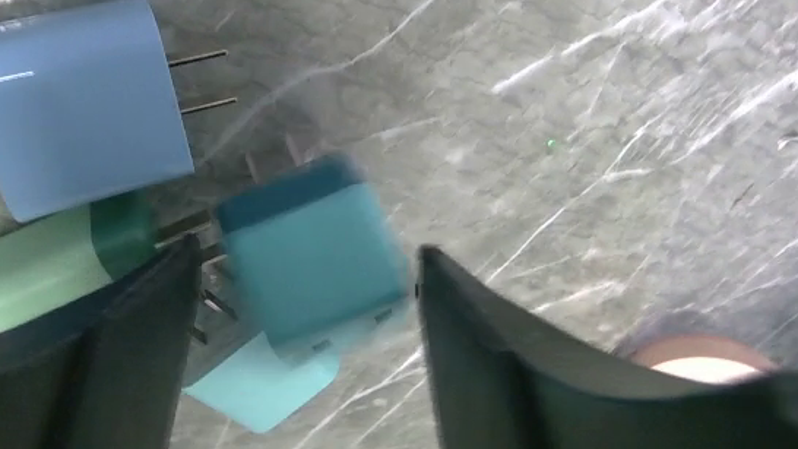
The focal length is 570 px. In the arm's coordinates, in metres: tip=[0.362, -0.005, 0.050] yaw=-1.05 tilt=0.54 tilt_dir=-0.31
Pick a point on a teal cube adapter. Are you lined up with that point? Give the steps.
Teal cube adapter: at (312, 250)
Going straight down, the gripper lands at: (308, 256)
Gap right in the image ~ -0.003 m
Gap up in the image ~ 0.010 m
Image right, in the arm's axes = (cos(yaw), sin(yaw)) = (cos(-1.05), sin(-1.05)) = (0.498, -0.867)
Image up, in the arm's axes = (-sin(yaw), cos(yaw)) = (0.867, 0.498)
Move = gap right * image right + gap up * image up = -0.003 * (0.498, -0.867) + 0.010 * (0.867, 0.498) = (0.007, 0.008) m
Goal = tip + move = (0.362, -0.005) + (0.007, 0.008) = (0.369, 0.003) m
Length of the move = sqrt(0.007**2 + 0.008**2) = 0.011 m
Lined up (within 0.02 m)? 0.011 < 0.02, so yes
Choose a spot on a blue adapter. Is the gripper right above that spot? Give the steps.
Blue adapter: at (70, 106)
Going straight down, the gripper lands at: (308, 256)
Gap right in the image ~ -0.048 m
Gap up in the image ~ 0.045 m
Image right, in the arm's axes = (cos(yaw), sin(yaw)) = (cos(-1.05), sin(-1.05)) = (0.498, -0.867)
Image up, in the arm's axes = (-sin(yaw), cos(yaw)) = (0.867, 0.498)
Move = gap right * image right + gap up * image up = -0.048 * (0.498, -0.867) + 0.045 * (0.867, 0.498) = (0.015, 0.064) m
Goal = tip + move = (0.362, -0.005) + (0.015, 0.064) = (0.377, 0.059) m
Length of the move = sqrt(0.015**2 + 0.064**2) = 0.066 m
Lined up (within 0.02 m)? 0.066 >= 0.02, so no
